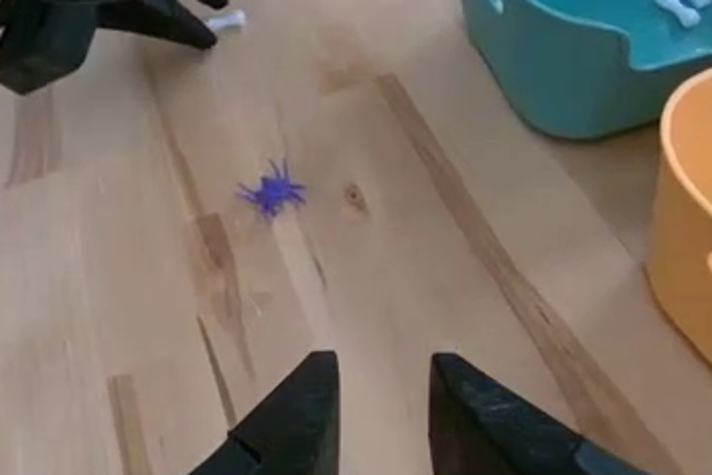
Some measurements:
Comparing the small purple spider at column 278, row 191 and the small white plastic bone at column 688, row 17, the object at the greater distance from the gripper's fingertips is the small white plastic bone.
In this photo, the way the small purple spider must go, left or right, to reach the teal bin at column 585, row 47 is right.
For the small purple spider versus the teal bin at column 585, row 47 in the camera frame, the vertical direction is down.
